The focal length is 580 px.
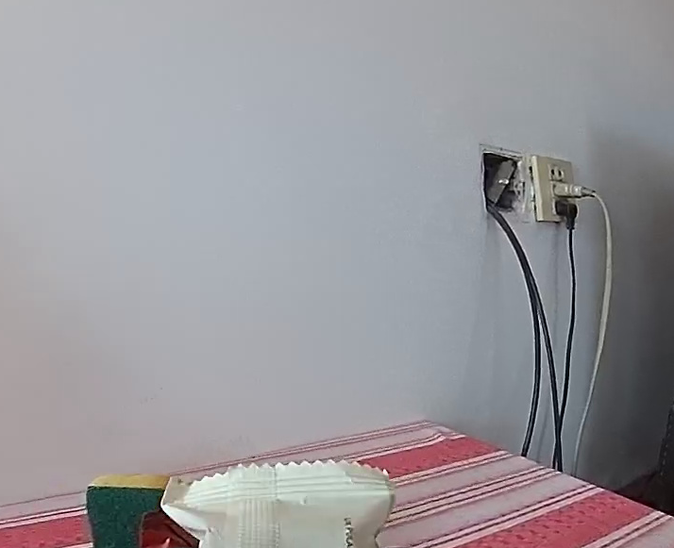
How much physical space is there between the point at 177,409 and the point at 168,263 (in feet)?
0.425

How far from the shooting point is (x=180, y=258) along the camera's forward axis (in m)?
0.494

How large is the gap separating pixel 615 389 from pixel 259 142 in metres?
0.666

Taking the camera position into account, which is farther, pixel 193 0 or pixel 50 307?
pixel 193 0

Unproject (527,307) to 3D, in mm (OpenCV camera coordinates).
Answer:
(242, 34, 721)

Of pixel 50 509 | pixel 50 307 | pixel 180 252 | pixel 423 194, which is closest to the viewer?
pixel 50 509

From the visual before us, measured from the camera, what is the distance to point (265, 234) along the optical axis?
53.6cm

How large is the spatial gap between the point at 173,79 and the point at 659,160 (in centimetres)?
81.0

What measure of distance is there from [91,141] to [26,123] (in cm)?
5.8

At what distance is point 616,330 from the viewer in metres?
0.837

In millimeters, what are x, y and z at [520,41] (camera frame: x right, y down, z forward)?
(245, -320, 717)

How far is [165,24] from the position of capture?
482 mm

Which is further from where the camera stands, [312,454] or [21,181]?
[312,454]

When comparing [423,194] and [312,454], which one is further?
[423,194]

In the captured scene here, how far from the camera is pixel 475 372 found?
0.676m

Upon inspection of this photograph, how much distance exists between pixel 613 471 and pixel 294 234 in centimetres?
68.0

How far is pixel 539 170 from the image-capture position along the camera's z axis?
2.368ft

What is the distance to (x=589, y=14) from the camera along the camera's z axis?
80.3cm

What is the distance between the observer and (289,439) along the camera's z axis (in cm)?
55.1

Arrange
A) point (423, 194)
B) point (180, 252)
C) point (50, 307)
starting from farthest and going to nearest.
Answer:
point (423, 194)
point (180, 252)
point (50, 307)

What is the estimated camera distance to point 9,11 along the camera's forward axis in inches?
16.08

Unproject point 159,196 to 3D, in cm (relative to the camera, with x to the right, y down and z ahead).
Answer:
(-14.9, -7.0, 48.4)

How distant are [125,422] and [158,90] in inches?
11.54
